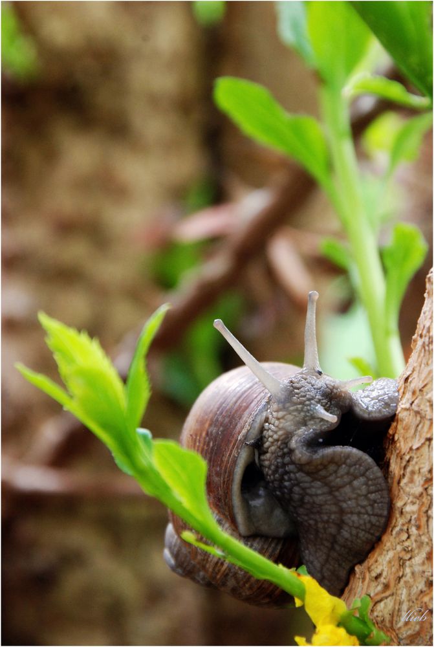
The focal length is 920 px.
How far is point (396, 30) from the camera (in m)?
0.149
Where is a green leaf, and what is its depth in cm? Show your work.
Pixel: (140, 371)
Edges: (130, 426), (162, 306)
Apparent size = √((162 − 130)² + (426 − 306)²) = 124 px
Actual size ≈ 1.8 cm
Depth = focal length × actual size / apparent size = 920 × 1.8 / 124 = 13.4 cm
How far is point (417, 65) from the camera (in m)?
0.150
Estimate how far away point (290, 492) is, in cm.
14.3
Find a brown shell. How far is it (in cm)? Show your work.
Pixel: (221, 455)
Edges: (229, 372), (229, 591)
Apparent size = 591 − 372 = 219 px
Actual size ≈ 3.5 cm
Depth = focal length × actual size / apparent size = 920 × 3.5 / 219 = 14.7 cm
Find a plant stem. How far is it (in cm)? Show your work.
Pixel: (359, 231)
Edges: (326, 86), (390, 376)
Apparent size = √((390 − 326)² + (376 − 86)²) = 297 px
Actual size ≈ 6.2 cm
Depth = focal length × actual size / apparent size = 920 × 6.2 / 297 = 19.2 cm
